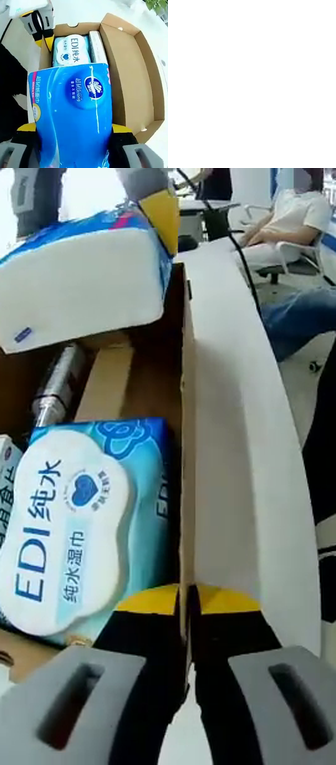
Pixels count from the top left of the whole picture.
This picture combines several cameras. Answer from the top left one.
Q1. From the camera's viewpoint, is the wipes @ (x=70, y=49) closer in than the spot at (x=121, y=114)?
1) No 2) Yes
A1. 1)

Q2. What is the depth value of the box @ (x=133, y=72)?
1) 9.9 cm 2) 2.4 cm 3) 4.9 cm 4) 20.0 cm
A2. 4)

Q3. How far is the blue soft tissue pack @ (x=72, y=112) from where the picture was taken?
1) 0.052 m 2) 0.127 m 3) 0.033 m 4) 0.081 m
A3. 4)

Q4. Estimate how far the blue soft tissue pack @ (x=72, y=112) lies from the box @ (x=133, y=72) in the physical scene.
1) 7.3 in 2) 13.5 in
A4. 1)

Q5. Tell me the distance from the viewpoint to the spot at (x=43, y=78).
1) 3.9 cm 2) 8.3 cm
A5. 2)

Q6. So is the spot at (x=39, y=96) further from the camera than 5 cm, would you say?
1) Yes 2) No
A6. 1)

